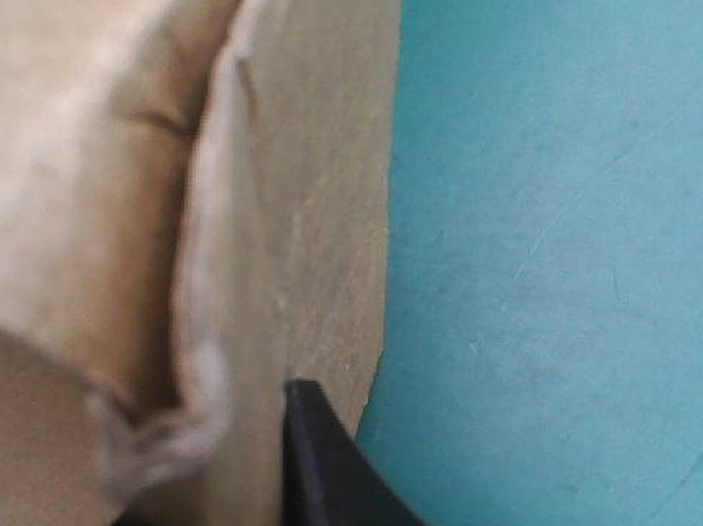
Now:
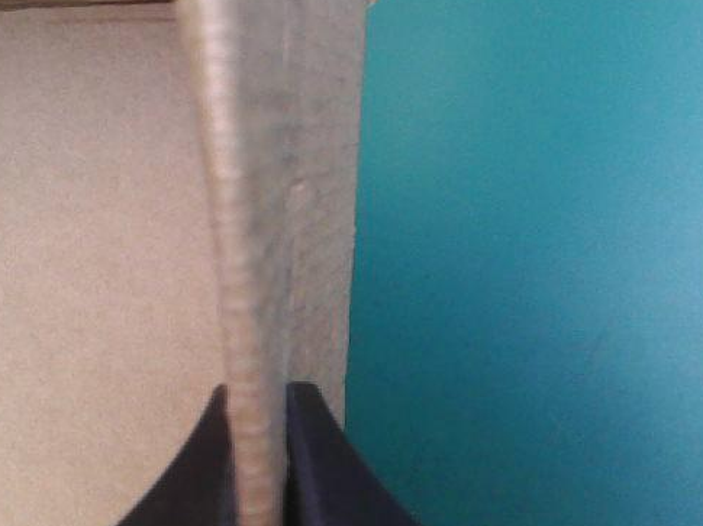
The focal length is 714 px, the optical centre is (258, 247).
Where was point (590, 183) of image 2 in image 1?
out of view
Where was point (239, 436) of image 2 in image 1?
moved
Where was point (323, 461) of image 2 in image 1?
on the gripper
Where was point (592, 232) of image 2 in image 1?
out of view
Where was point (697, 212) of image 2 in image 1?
out of view
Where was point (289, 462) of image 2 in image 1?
on the gripper
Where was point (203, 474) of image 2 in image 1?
on the gripper
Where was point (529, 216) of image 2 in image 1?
out of view
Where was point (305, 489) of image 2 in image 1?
on the gripper
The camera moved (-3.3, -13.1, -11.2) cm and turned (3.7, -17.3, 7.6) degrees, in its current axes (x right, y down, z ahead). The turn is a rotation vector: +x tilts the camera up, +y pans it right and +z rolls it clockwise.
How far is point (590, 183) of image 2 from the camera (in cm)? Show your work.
In image 1: out of view, so can't triangulate
Depth ≈ 37.0 cm
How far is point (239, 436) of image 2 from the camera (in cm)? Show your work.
In image 1: it moved, so can't triangulate
Depth ≈ 9.7 cm
